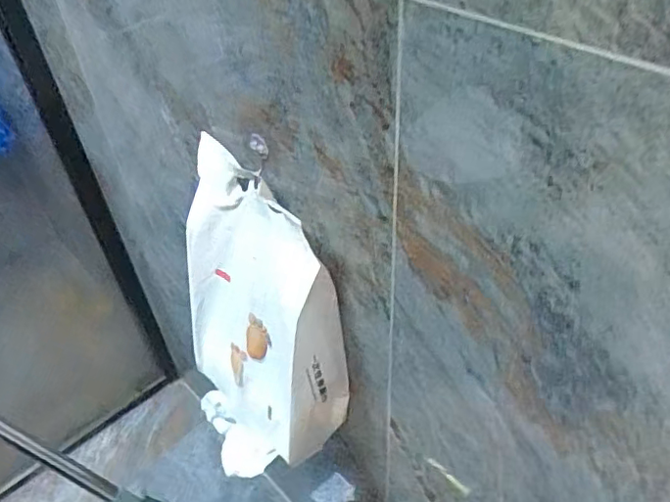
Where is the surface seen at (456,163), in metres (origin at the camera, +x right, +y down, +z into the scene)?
(0.075, -0.054, 0.362)

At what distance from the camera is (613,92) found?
10.57 inches

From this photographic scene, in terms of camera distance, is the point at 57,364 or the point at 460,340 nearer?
the point at 460,340

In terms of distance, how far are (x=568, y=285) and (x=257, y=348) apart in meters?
0.395

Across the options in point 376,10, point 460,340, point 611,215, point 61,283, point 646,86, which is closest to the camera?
point 646,86

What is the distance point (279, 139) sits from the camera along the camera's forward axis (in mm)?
501

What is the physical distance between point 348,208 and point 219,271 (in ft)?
0.769

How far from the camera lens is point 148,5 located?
0.549m

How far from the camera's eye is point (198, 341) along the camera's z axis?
0.738 meters

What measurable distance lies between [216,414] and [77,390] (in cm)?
106.1

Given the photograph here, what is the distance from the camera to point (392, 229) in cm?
45.0

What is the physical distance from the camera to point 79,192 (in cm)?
107.8

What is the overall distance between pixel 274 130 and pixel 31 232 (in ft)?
4.550

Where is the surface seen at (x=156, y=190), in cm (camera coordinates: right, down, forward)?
(-26.4, -8.9, 83.0)

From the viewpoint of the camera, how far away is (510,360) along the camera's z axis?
425 mm

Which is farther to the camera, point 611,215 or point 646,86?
point 611,215

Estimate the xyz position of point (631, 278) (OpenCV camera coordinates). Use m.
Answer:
(0.158, 0.015, 0.315)

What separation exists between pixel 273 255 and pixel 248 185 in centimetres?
7.6

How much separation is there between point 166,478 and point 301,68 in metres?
1.180

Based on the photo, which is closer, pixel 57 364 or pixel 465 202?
pixel 465 202

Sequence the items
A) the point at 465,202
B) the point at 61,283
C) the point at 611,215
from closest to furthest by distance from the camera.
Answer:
the point at 611,215
the point at 465,202
the point at 61,283

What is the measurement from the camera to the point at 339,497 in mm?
1220

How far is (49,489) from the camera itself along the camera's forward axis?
4.248 ft
